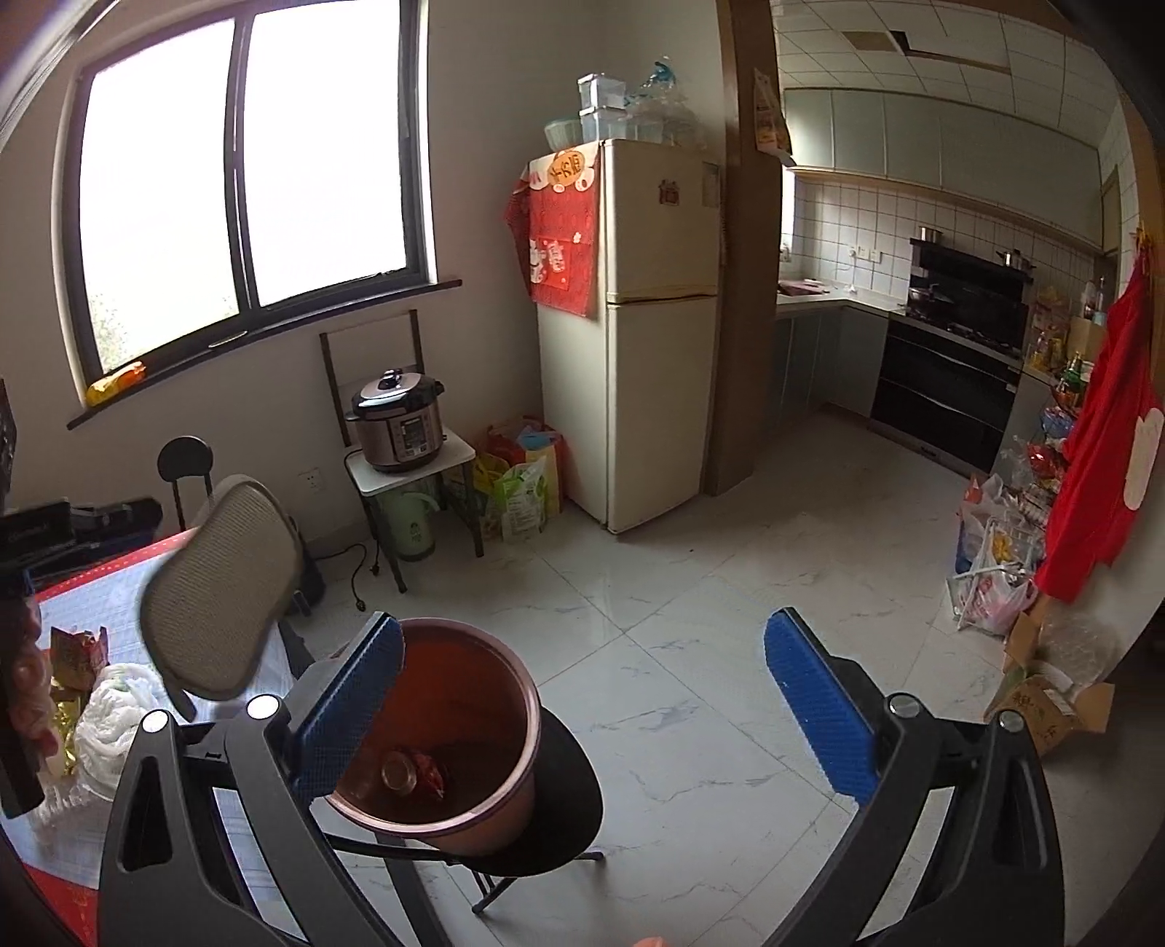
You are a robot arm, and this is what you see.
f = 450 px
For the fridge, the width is 643 mm.
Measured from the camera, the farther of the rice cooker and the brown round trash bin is the rice cooker.
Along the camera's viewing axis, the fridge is 1348 mm out.
